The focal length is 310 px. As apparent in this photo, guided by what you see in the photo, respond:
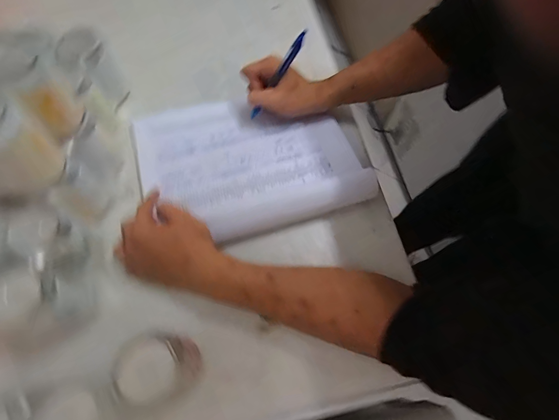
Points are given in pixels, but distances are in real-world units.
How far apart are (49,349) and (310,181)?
35.4cm

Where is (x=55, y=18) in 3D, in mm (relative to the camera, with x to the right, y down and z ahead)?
(-544, -465, 765)

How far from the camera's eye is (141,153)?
0.433 metres

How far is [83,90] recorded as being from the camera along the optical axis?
39.3cm

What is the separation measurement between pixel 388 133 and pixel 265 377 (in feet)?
4.121

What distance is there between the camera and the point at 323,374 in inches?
13.91

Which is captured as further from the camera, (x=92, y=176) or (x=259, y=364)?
(x=92, y=176)

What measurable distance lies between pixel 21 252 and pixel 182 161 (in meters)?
0.207

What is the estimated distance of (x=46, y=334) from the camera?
1.094ft

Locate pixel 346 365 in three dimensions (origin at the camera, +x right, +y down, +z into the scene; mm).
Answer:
(76, 176, 356)

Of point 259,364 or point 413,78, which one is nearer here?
point 259,364

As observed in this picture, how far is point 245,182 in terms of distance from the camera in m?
0.426

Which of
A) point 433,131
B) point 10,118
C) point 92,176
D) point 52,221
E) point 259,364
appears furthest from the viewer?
point 433,131

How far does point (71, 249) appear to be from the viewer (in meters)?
0.328

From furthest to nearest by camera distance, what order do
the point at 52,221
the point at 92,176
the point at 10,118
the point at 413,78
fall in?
the point at 413,78 > the point at 92,176 > the point at 52,221 > the point at 10,118

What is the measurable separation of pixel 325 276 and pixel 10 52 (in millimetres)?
374

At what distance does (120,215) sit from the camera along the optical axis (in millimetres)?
417

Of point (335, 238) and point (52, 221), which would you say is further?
point (335, 238)

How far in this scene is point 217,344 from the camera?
0.359m

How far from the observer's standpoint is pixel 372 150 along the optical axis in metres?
1.426

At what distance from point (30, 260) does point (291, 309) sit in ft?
0.832

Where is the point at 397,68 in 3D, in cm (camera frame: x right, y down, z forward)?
(16.6, -19.9, 44.2)

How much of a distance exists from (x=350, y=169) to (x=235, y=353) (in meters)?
0.274
